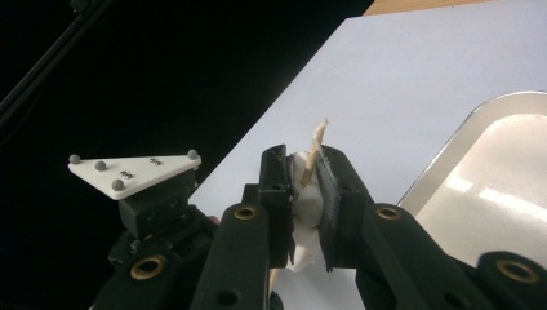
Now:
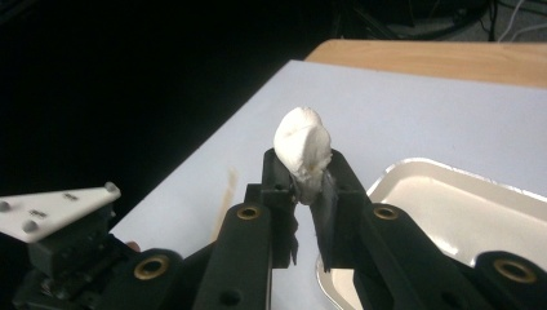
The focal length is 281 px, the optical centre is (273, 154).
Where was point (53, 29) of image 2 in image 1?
[120, 30]
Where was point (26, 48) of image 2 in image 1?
[101, 52]
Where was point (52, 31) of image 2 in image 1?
[119, 33]
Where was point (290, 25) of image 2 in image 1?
out of view
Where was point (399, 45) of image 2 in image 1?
out of view
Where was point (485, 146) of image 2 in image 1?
out of view
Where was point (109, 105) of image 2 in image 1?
[172, 95]
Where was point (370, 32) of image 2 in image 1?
out of view
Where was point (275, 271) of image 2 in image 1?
hidden
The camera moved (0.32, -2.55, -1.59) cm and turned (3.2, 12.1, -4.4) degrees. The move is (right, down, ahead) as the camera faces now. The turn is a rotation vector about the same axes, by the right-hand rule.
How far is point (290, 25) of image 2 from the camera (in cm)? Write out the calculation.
Match in image 1: out of view, so can't triangulate
Estimated depth ≈ 108.6 cm
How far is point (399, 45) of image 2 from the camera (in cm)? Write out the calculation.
Match in image 1: out of view, so can't triangulate
Estimated depth ≈ 45.6 cm
